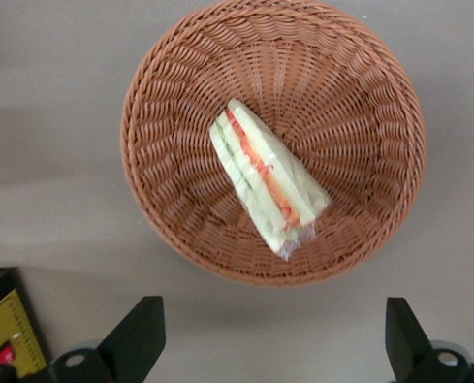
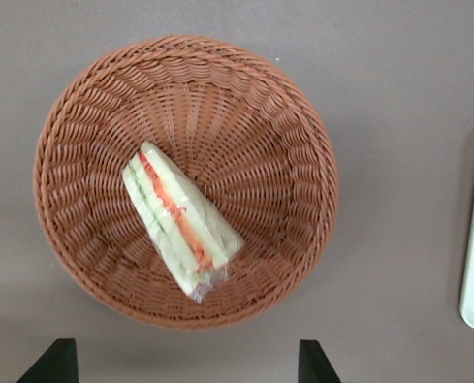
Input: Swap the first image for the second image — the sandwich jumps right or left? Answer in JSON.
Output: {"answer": "left"}
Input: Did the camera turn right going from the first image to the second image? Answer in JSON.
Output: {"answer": "yes"}
